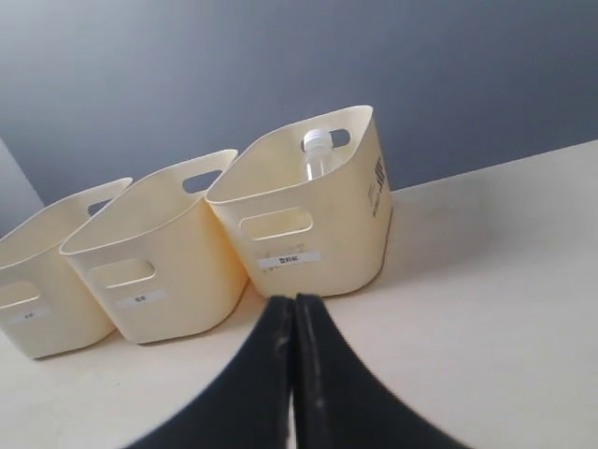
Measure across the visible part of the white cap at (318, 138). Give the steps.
Actual size: about 3.9 cm
Edge pixels: (304, 140), (331, 137)
Apparent size = sqrt((331 - 304)^2 + (140 - 137)^2) = 27 px
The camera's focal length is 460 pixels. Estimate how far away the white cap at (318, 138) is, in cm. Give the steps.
Depth = focal length * actual size / apparent size = 460 * 3.9 / 27 = 66.4 cm
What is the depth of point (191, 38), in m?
0.944
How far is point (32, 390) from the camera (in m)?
0.561
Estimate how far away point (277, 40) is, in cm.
91.7
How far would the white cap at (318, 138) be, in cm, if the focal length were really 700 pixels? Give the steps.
Depth = focal length * actual size / apparent size = 700 * 3.9 / 27 = 101.1 cm
